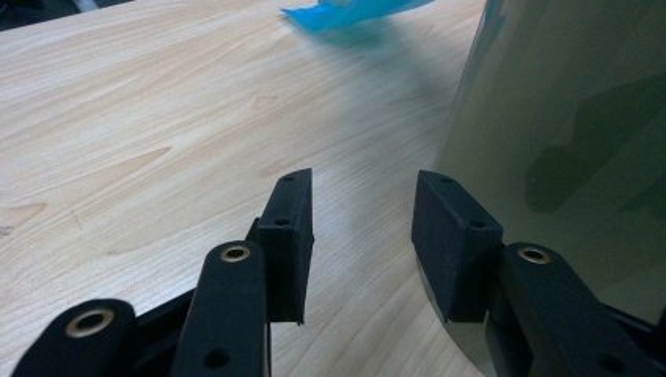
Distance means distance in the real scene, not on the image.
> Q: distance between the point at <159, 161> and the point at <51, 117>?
About 0.088 m.
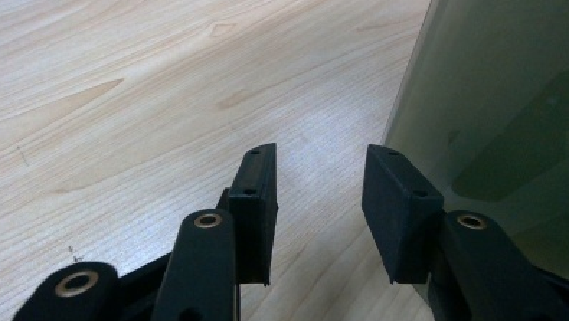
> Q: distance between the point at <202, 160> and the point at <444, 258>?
About 0.126 m.
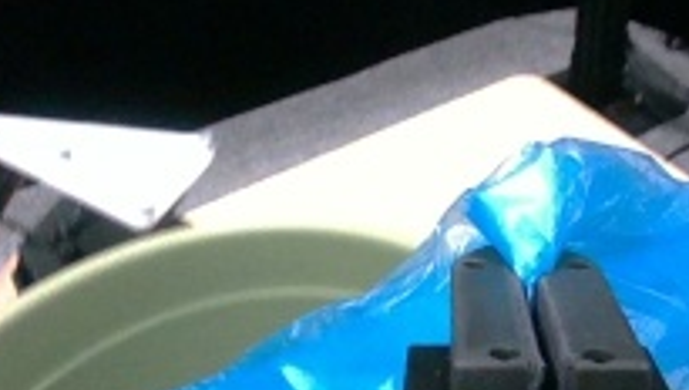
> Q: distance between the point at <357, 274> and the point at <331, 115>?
About 1.310 m.
